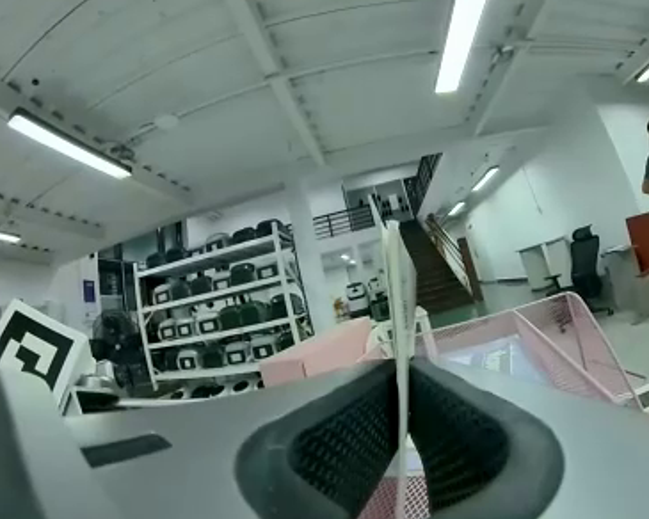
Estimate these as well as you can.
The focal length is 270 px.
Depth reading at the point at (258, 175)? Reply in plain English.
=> Its depth is about 11.3 feet.
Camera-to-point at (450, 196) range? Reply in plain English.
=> 15.5 feet from the camera.
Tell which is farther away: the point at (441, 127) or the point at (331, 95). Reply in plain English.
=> The point at (441, 127) is the more distant one.
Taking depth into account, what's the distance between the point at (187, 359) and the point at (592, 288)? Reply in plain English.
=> Roughly 15.2 feet in a straight line.
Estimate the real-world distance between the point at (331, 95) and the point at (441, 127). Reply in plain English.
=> The distance is about 5.2 feet.
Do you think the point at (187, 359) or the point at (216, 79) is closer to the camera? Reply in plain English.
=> The point at (216, 79) is the nearer one.
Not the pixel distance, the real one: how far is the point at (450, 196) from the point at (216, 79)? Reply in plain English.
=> Around 14.5 feet, point to point.
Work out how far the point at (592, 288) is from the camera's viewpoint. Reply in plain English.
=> 6.3 feet, roughly.
